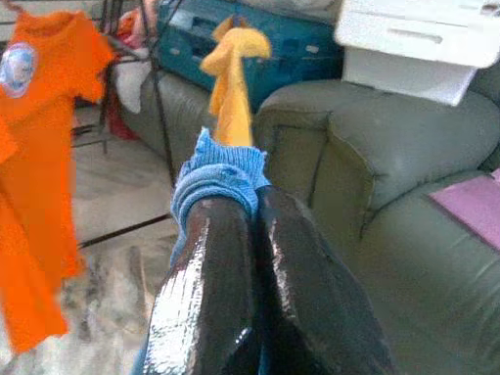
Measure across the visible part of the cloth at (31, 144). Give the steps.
Actual span ≈ 52.9 cm
Edge pixels: (6, 326), (50, 15)
Apparent span = √((50 − 6)² + (326 − 15)²) = 314 px
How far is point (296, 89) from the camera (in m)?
1.004
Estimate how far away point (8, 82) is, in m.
0.546
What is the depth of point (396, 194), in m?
0.822
